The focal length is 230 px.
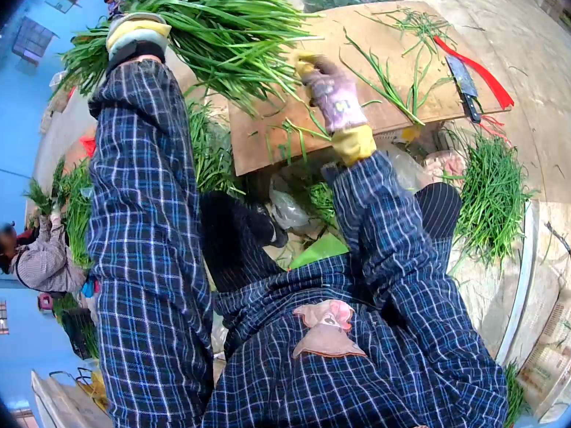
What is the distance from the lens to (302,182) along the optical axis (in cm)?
84.4

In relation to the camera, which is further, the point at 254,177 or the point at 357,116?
the point at 254,177

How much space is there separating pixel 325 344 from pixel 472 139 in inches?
42.19

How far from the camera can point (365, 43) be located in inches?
20.77

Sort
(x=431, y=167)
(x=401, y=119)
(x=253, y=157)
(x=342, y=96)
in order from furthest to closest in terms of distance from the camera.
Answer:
(x=431, y=167) > (x=253, y=157) > (x=401, y=119) > (x=342, y=96)

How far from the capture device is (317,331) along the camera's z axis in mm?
217

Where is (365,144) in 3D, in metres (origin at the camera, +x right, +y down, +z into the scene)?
(0.103, -0.091, 0.272)

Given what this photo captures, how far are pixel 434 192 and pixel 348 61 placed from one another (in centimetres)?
45.5

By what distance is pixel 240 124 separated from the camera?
0.622 meters

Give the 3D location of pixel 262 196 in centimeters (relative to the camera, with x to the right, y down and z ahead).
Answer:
(-9.7, -7.6, 96.8)

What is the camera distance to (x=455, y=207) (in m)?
0.365

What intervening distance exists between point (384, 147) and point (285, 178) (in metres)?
0.389

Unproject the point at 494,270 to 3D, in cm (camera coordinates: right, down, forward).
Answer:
(91.5, 24.9, 64.8)

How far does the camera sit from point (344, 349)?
7.35 inches

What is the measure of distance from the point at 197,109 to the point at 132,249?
73.2cm

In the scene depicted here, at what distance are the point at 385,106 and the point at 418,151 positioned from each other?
1.383 feet

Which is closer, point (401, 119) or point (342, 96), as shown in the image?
point (342, 96)

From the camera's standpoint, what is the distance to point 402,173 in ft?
2.314

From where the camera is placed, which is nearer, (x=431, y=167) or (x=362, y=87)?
(x=362, y=87)

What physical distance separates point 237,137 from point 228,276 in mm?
386

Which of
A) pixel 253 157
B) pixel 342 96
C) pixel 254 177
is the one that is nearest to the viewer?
pixel 342 96

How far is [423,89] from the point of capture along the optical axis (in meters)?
0.467

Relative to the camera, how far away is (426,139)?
0.779 metres
